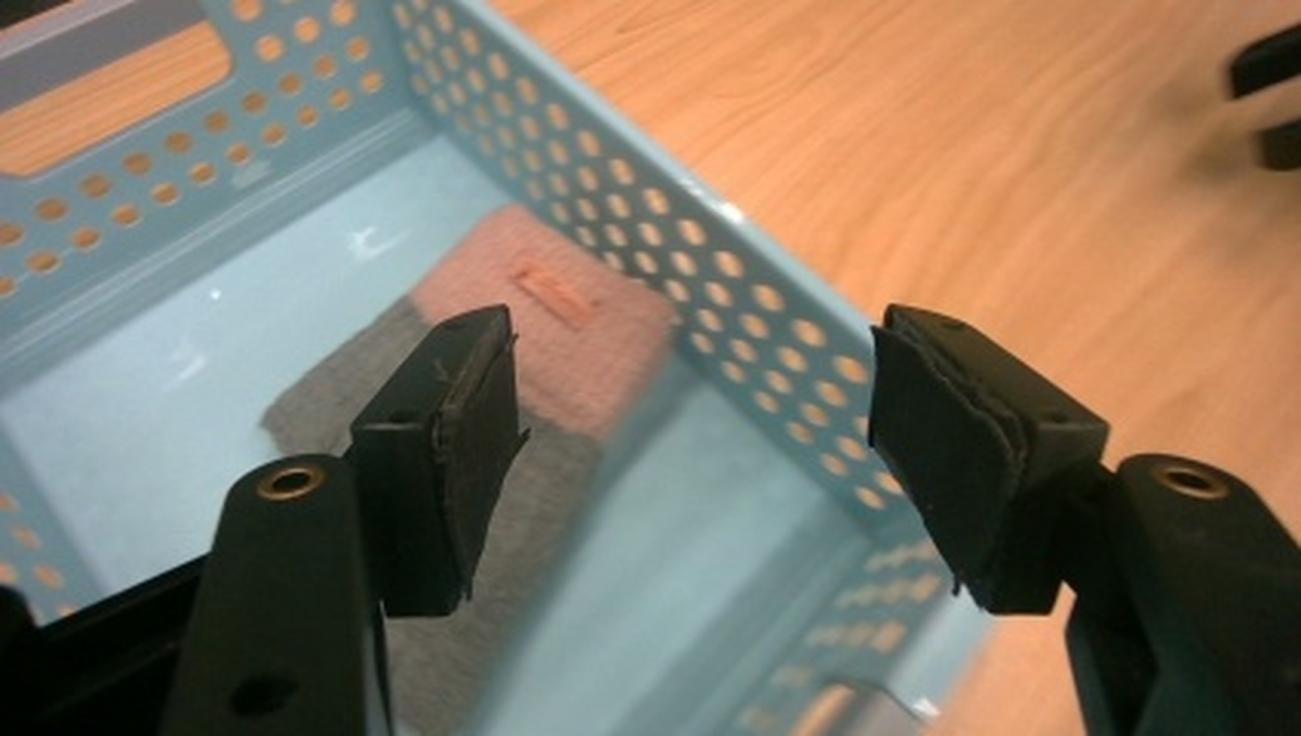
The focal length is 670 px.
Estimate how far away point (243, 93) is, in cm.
24.0
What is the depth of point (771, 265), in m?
0.176
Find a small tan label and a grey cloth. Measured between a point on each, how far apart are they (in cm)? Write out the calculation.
Small tan label: at (556, 295), depth ≈ 21.2 cm
Grey cloth: at (446, 651), depth ≈ 19.0 cm
Offset in the image plane ≈ 10.8 cm
Depth offset = 21.2 - 19.0 = 2.2 cm
Distance = √(offset in the image plane² + depth offset²) = √(10.8² + 2.2²) = 11.0 cm
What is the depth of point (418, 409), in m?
0.075
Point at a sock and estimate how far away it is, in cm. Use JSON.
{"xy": [593, 320], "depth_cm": 21.3}
